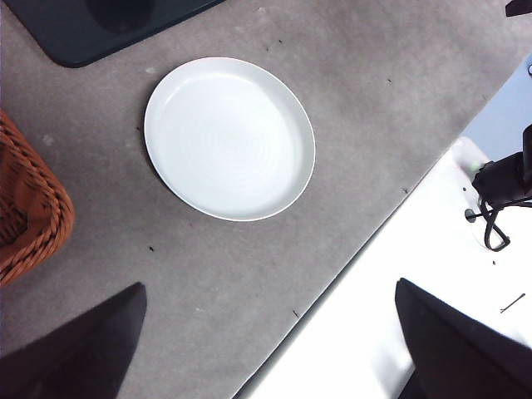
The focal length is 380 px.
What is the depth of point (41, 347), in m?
0.083
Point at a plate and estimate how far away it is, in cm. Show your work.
Pixel: (230, 137)
Edges: (166, 75), (293, 202)
Apparent span = sqrt((293 - 166)^2 + (202 - 75)^2) = 180 px
Real span: about 18.9 cm
Distance = focal length * real span / apparent span = 380 * 18.9 / 180 = 39.9 cm
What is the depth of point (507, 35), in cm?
67.5
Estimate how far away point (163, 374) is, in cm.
33.3
